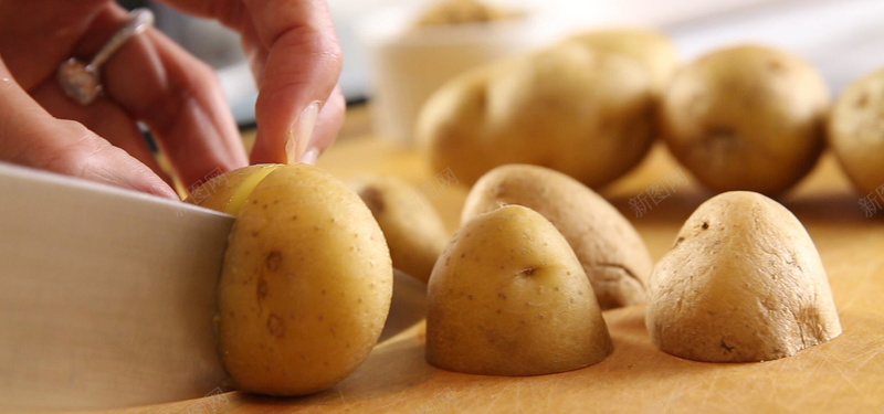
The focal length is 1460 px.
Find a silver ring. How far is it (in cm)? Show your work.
Pixel: (90, 72)
Edges: (65, 94), (149, 10)
Size in pixels = sqrt((149 - 65)^2 + (94 - 10)^2) = 119 px
True size ≈ 2.3 cm
Depth = focal length * true size / size in pixels = 1460 * 2.3 / 119 = 28.2 cm
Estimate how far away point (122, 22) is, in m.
0.290
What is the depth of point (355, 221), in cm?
21.0
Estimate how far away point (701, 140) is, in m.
0.299
